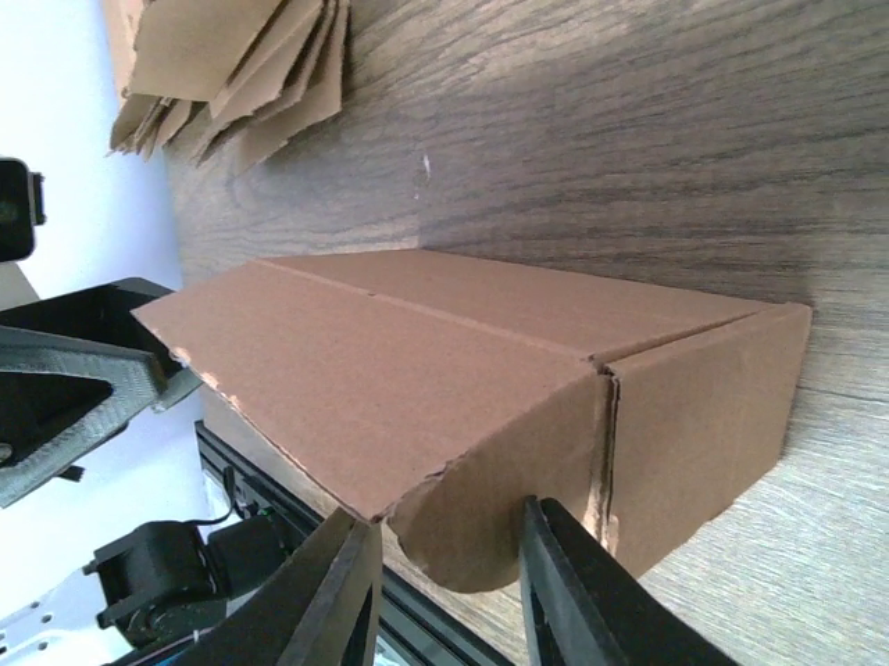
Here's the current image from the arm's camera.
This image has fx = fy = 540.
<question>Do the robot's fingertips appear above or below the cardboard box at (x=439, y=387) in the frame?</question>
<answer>below</answer>
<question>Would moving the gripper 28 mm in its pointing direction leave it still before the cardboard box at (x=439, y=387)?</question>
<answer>no</answer>
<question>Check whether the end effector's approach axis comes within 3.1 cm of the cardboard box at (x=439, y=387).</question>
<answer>yes</answer>
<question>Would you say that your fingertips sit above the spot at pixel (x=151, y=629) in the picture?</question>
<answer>yes</answer>
